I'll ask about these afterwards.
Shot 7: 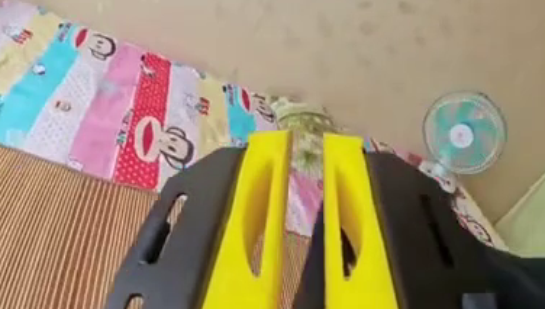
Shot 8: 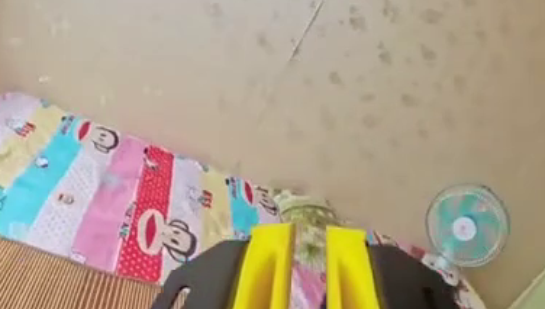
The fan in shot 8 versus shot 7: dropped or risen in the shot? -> dropped
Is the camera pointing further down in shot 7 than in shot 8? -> yes
